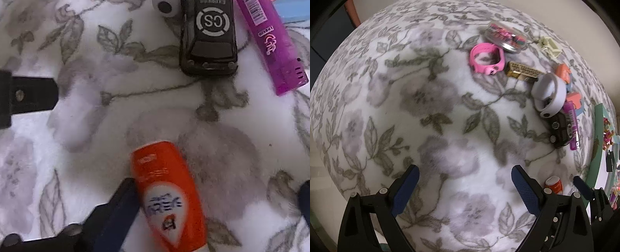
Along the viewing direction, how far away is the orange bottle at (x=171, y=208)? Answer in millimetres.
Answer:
99 mm
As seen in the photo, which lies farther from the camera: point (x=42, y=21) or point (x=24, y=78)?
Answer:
Point (x=42, y=21)
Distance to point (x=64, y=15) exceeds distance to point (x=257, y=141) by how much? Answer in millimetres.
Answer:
67 mm
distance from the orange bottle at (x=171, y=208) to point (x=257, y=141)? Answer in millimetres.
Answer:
57 mm
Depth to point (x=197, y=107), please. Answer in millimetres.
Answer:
130 mm
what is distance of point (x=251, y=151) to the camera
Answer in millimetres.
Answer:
116 mm
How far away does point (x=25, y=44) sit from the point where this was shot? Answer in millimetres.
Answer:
186 mm
